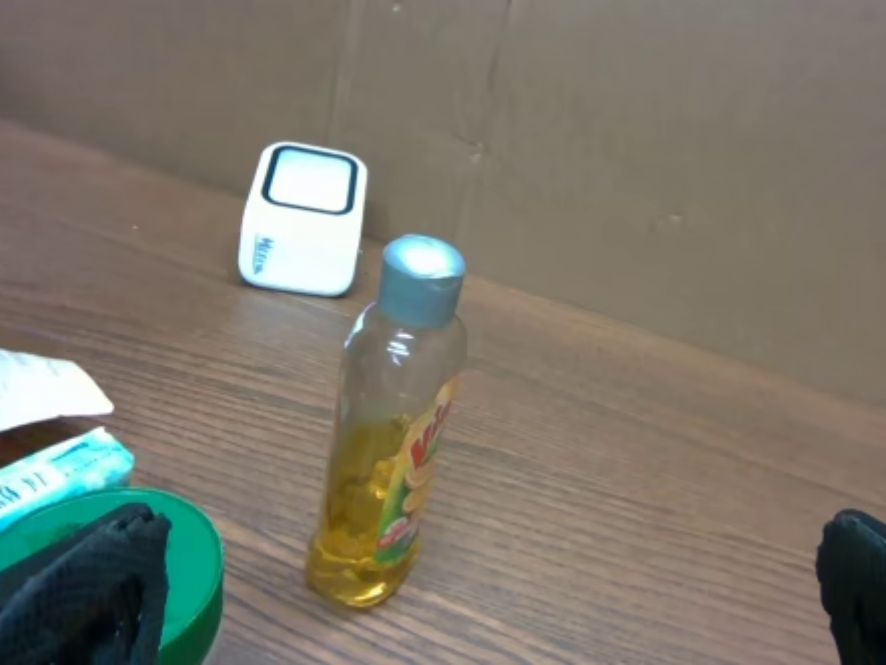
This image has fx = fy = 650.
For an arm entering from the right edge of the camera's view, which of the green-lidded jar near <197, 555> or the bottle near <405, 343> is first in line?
The bottle
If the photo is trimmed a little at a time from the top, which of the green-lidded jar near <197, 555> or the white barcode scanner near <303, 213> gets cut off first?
The white barcode scanner
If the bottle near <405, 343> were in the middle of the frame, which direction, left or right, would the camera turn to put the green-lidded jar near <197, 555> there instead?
Left
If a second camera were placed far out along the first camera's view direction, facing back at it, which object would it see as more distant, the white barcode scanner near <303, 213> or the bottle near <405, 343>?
The bottle
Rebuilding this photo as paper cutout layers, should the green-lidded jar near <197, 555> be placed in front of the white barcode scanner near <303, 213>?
Yes
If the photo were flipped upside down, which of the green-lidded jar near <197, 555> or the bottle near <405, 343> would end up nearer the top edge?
The green-lidded jar
